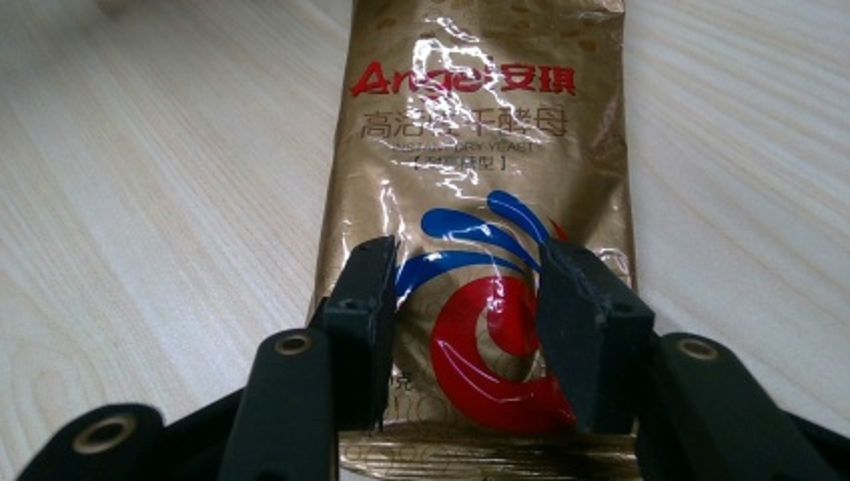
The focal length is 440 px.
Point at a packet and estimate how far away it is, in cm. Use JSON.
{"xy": [480, 171], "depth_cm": 10.0}
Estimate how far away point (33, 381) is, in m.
0.140
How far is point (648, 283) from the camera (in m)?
0.123
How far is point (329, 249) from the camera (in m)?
0.103
